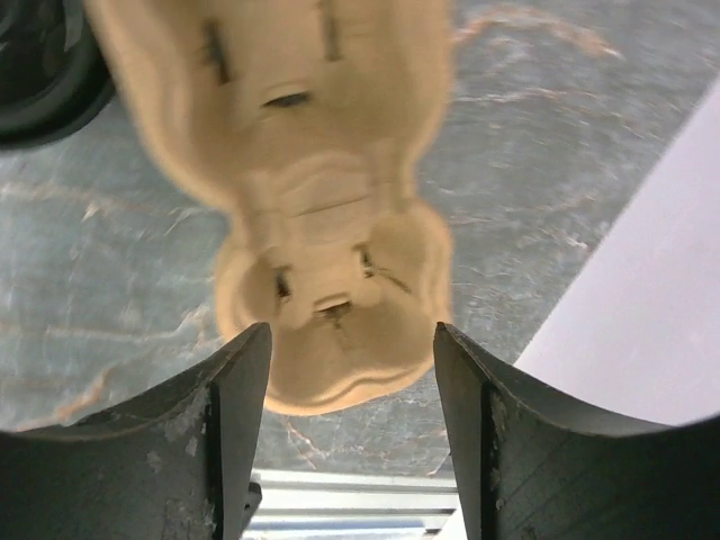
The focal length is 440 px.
1. Give me the depth of the spot at pixel (140,387). A rough figure will do.
The spot at pixel (140,387) sits about 246 millimeters away.
2. Checking: how far is the spot at pixel (140,387) from the spot at pixel (659,361)? A rough figure will do.
Roughly 338 millimeters.
3. Which of the spot at pixel (414,218) and the spot at pixel (523,100) is at the greater distance from the camera?
The spot at pixel (523,100) lies farther out.
4. Looking at this photo, what's the depth of the spot at pixel (659,361)? A rough figure will do.
303 millimeters from the camera.
5. closest to cam between the spot at pixel (572,144) and the spot at pixel (380,81)?
The spot at pixel (380,81) sits closer.
